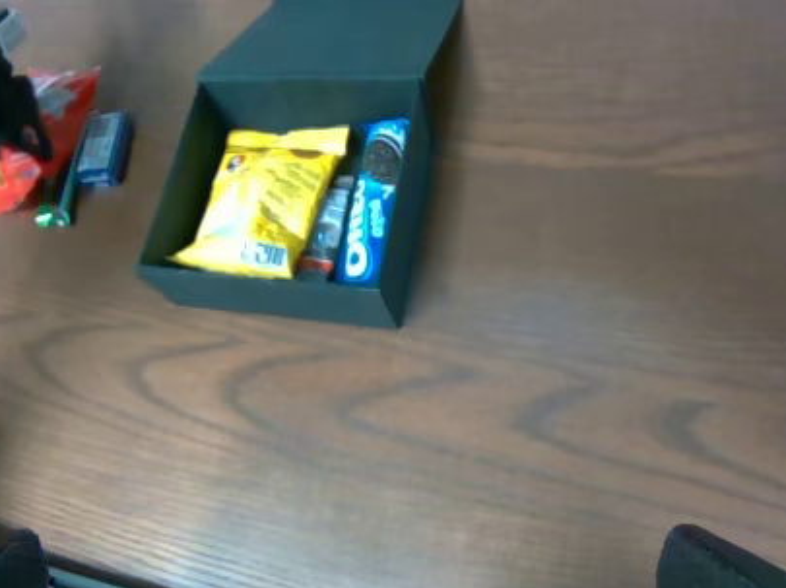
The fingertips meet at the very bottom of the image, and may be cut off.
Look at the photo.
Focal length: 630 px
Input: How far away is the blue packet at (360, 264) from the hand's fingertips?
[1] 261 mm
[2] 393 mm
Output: 2
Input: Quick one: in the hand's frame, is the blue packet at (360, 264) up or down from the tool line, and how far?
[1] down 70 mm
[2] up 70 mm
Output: 1
